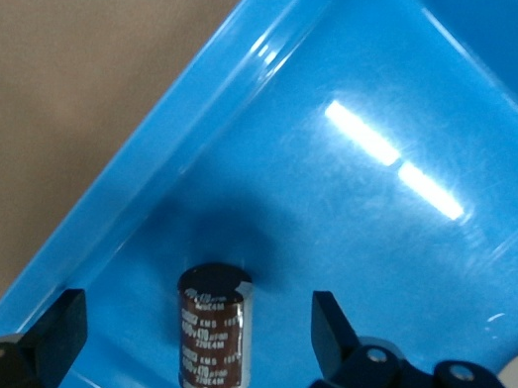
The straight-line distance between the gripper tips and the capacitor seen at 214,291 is 0.028 m.
